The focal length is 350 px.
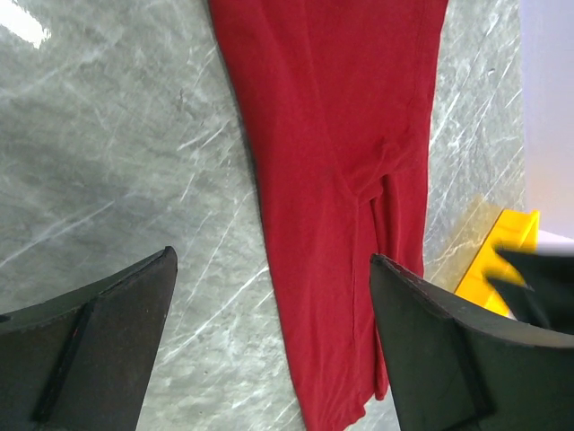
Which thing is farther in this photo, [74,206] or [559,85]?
[559,85]

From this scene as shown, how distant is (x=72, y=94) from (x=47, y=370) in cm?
14.8

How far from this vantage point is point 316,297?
0.365m

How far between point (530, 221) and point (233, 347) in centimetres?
66.1

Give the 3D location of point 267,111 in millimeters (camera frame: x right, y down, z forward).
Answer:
(-12, -73, 240)

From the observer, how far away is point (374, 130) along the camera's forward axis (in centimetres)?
33.1

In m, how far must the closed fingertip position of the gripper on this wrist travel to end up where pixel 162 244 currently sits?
0.112

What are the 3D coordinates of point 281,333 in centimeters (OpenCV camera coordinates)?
(-0.5, 11.7, 35.3)

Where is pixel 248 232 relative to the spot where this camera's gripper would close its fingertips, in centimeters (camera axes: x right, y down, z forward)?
(-2.3, -0.6, 13.0)

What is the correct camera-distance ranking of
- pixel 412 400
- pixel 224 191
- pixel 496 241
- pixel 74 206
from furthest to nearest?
pixel 496 241 > pixel 224 191 > pixel 74 206 > pixel 412 400

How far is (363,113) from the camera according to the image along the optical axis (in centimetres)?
31.3

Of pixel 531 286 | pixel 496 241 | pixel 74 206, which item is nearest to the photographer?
pixel 74 206

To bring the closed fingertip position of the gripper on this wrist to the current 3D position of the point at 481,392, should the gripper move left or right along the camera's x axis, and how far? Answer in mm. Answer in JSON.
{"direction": "right", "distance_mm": 42}

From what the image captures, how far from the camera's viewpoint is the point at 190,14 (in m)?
0.196

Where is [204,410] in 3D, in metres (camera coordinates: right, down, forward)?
(-0.073, 0.174, 0.315)

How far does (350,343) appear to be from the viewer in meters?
0.453

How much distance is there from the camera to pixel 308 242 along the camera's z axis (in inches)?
12.71

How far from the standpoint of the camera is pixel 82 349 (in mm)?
81

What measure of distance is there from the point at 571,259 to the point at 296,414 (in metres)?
0.352

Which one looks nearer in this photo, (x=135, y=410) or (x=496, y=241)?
(x=135, y=410)

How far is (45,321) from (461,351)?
0.087 metres

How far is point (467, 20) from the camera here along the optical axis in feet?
1.294

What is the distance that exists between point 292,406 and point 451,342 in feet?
1.301

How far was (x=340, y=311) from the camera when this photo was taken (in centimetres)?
40.9

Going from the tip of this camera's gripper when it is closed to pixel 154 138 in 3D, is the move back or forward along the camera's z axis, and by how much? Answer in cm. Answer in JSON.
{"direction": "forward", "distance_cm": 5.6}

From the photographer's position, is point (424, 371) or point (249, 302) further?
point (249, 302)

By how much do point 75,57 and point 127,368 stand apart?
0.485ft
